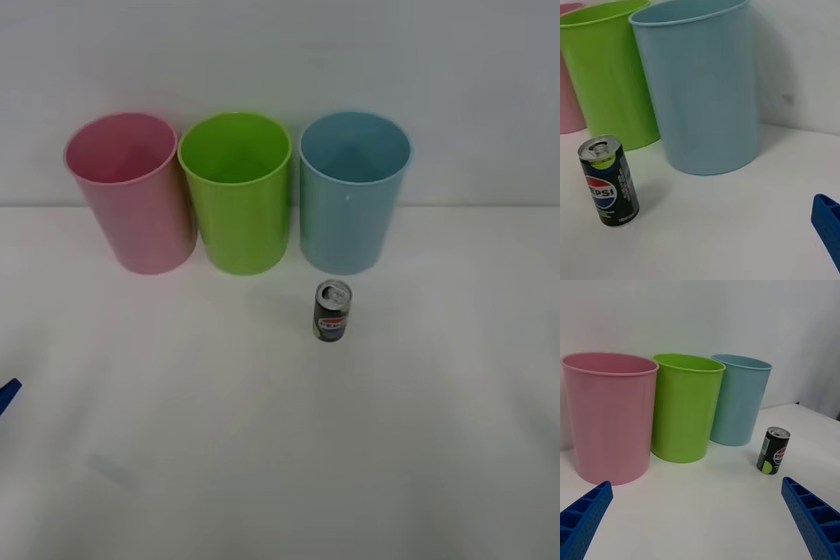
Operator: Which one is more in the foreground, the surface at 679,179 or the can at 609,181?
Robot: The can at 609,181.
Operator: Report the depth value at the light blue bin at 698,80.
Robot: 18.3 inches.
Operator: Which is closer to the camera if you compare the surface at 571,20 and the surface at 659,68?
Robot: The surface at 659,68.
Operator: What's the camera depth reading for the surface at 676,150?
Robot: 21.3 inches.
Operator: Estimate, in the real 3D scene, the distance from the can at 609,181 to the light blue bin at 698,80.
Robot: 6.4 inches.
Operator: Give me the depth of the surface at 675,165.
Robot: 22.0 inches.
Operator: The surface at 821,92 — depth?
Robot: 22.1 inches.
Operator: how far away is the surface at 753,24 from the camera in this shot
Robot: 21.9 inches.
